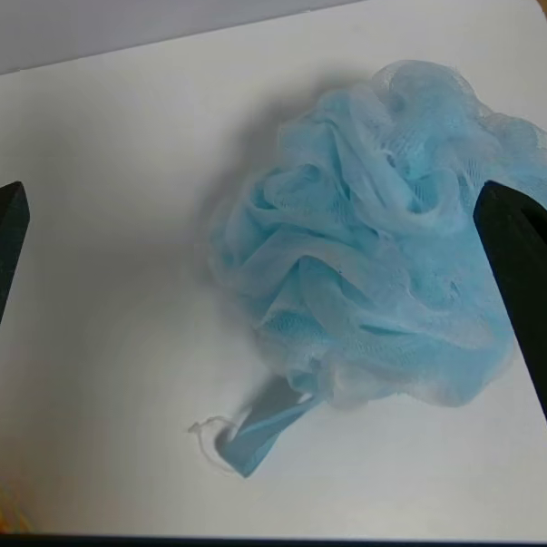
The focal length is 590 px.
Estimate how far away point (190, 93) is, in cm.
32.5
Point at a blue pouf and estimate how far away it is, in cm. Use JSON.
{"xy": [395, 249], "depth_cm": 18.7}
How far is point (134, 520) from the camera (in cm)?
27.6
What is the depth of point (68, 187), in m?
0.316
